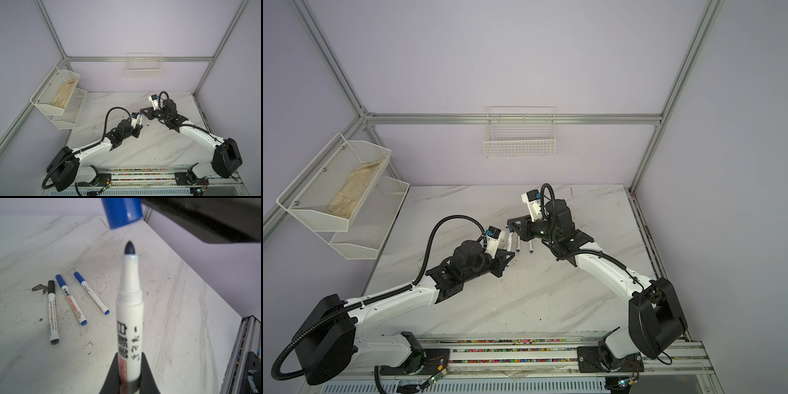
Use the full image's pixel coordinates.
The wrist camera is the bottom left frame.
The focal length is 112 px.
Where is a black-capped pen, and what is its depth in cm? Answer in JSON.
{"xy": [53, 311], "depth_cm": 23.0}
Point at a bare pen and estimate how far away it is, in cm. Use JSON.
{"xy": [130, 318], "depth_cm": 5.4}
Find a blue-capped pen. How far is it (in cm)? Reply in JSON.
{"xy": [70, 299], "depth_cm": 25.4}
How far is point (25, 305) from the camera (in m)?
0.231
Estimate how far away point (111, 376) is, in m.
0.061
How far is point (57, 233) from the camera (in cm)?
36.3
